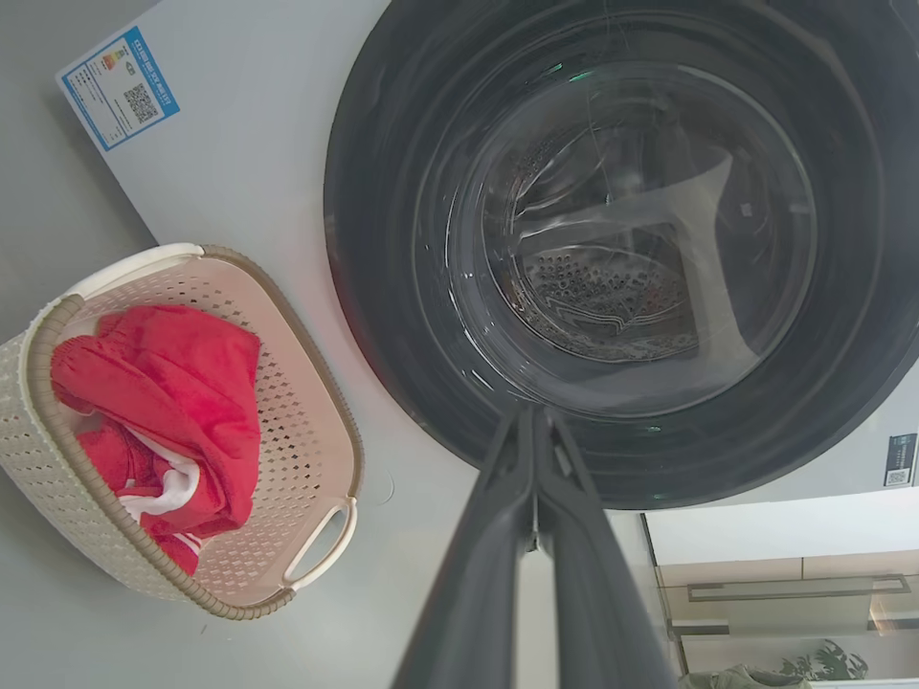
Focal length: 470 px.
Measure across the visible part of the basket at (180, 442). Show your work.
Real size ≈ 22.3 cm
Endpoints: (67, 536), (309, 337)
Size in pixels = √((309 − 67)² + (536 − 337)²) = 313 px
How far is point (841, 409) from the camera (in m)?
0.354
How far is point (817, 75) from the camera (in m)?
0.283
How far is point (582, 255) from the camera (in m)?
0.415
